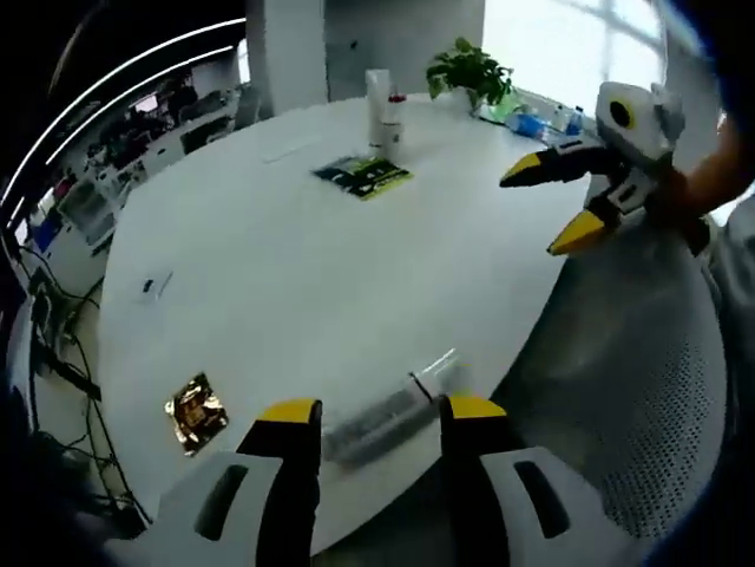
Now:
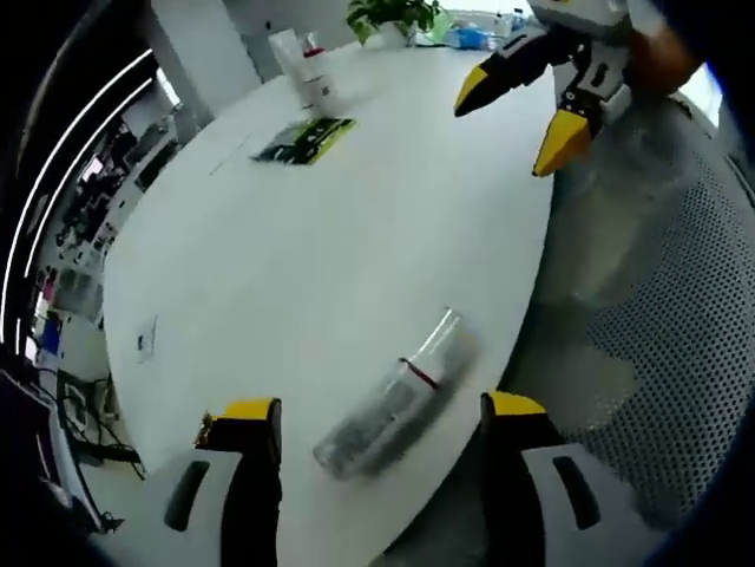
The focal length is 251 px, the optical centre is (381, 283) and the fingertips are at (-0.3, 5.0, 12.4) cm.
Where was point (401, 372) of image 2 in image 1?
[407, 383]
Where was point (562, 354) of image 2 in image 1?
[530, 419]
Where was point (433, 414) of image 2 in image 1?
[424, 421]
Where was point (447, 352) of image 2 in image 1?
[446, 378]
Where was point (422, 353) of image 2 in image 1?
[427, 373]
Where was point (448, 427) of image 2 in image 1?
[434, 433]
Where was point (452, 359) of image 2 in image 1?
[448, 383]
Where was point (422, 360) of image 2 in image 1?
[426, 378]
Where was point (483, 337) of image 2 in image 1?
[473, 376]
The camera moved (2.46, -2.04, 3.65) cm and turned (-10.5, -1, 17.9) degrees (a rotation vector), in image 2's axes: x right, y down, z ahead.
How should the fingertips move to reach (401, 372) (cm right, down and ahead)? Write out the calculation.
Match in image 1: (407, 383)
Lens distortion: small
Corrected for the turn = (407, 383) rotated by (10.5, 1, -17.9) degrees = (431, 321)
Disparity in y = 321 − 372 = -51 px
Pixels from centre = 321 − 283 = 38 px
Depth = (focal length × move down − pixels from centre × move ahead) / disparity = (251 × (-2.04) − 38 × 3.65) / (-51) = (-512.04 − 138.7) / (-51) = -650.74 / (-51) = 12.8 cm
Right of the camera ≈ 1.0 cm
Down from the camera ≈ 4.7 cm
Offset = (right, down, depth) − fingertips = (1.0, 4.7, 12.8) − (-0.3, 5.0, 12.4) = (1.3, -0.3, 0.4) cm
Would the fingertips close on that exact spot? yes
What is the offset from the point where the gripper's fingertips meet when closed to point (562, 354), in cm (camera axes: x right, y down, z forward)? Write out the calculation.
Match in image 1: (530, 419)
Lens distortion: too large to triangulate
Depth ≈ 13.2 cm
Right of the camera ≈ 12.2 cm
Down from the camera ≈ 4.8 cm
Offset = (right, down, depth) − fingertips = (12.2, 4.8, 13.2) − (-0.3, 5.0, 12.4) = (12.5, -0.2, 0.8) cm
Would the fingertips close on that exact spot? no
